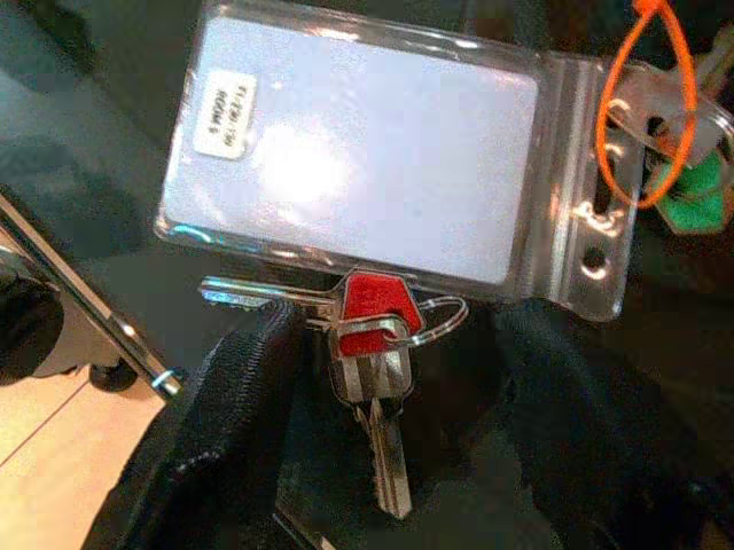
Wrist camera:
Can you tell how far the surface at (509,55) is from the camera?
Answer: ~4 in
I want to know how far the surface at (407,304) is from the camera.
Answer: ~4 in
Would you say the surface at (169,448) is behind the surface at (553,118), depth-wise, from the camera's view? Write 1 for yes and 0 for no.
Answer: 0
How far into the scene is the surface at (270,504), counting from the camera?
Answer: ~3 in
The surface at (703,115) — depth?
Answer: ~4 in
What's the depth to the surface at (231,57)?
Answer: ~4 in
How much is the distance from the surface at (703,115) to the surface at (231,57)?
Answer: ~4 in
